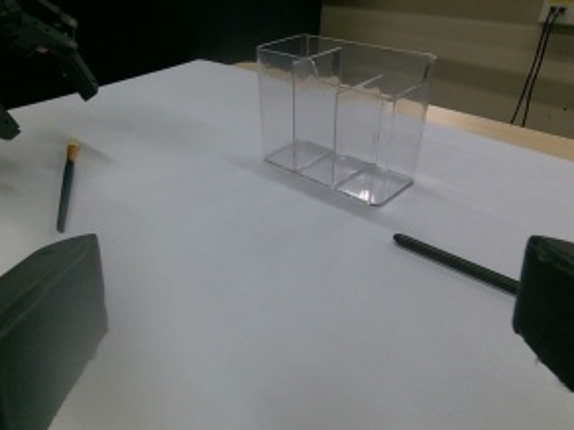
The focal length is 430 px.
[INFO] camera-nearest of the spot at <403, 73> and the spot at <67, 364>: the spot at <67, 364>
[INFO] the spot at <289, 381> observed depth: 20 cm
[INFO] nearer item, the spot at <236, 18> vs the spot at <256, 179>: the spot at <256, 179>
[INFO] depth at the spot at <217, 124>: 47 cm
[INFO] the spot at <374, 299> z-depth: 24 cm
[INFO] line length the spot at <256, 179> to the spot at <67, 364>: 30 cm
